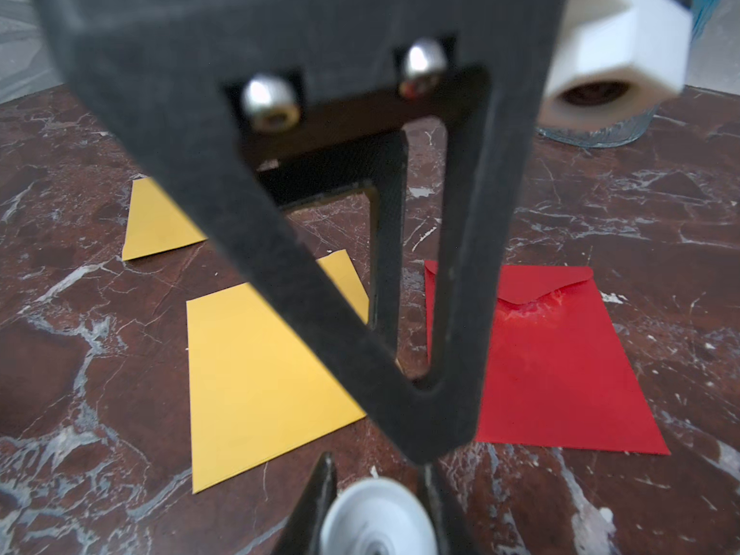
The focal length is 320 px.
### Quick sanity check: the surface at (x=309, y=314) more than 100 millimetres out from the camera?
nope

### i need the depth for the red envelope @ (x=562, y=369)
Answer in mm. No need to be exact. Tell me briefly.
Looks like 173 millimetres.

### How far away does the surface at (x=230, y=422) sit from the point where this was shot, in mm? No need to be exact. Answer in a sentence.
It's 163 millimetres away.

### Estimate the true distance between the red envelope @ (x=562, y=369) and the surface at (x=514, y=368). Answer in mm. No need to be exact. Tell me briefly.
roughly 26 millimetres

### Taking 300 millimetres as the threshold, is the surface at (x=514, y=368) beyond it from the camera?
nope

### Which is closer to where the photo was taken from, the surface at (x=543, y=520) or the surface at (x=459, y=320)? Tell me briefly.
The surface at (x=459, y=320), I think.

